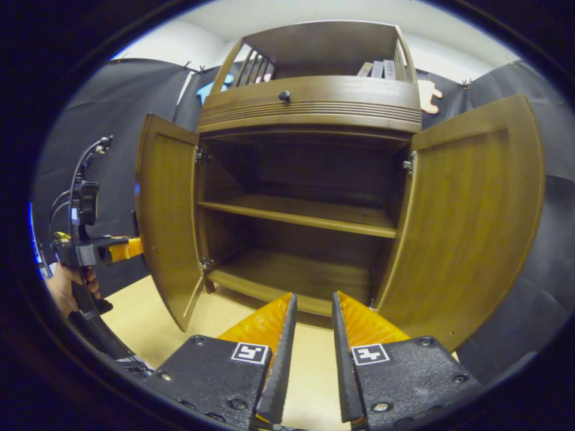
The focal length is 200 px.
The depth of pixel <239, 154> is 634 mm.
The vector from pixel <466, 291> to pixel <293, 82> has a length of 496 mm.
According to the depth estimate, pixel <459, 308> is 114 mm from the camera.
